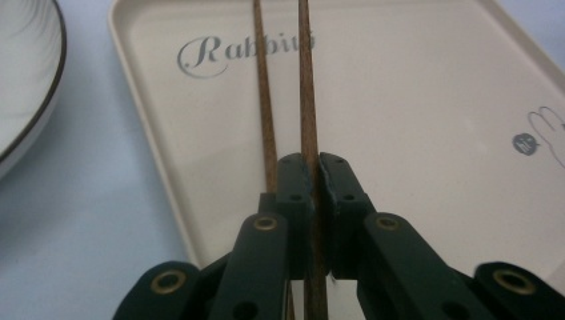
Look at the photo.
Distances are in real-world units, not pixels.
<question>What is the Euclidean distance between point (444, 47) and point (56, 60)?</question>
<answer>About 11.1in</answer>
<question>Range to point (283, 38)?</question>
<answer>About 7.9in</answer>
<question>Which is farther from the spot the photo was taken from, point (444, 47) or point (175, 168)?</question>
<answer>Point (444, 47)</answer>
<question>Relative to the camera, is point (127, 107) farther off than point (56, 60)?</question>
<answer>Yes</answer>
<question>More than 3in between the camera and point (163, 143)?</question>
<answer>Yes</answer>
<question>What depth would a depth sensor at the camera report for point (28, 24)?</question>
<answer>About 5.2in</answer>
